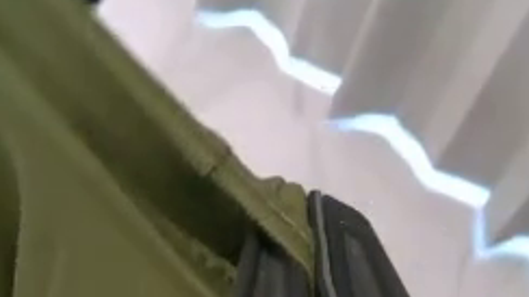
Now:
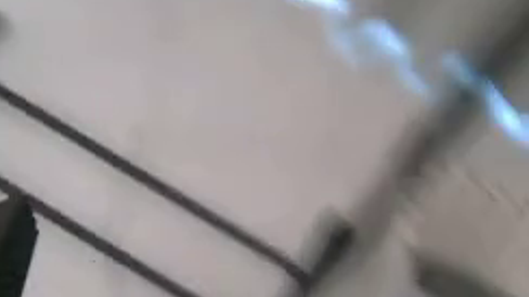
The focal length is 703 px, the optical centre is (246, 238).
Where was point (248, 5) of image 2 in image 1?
[399, 196]
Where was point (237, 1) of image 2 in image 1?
[389, 190]
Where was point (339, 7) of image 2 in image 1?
[489, 214]
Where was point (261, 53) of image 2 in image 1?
[403, 244]
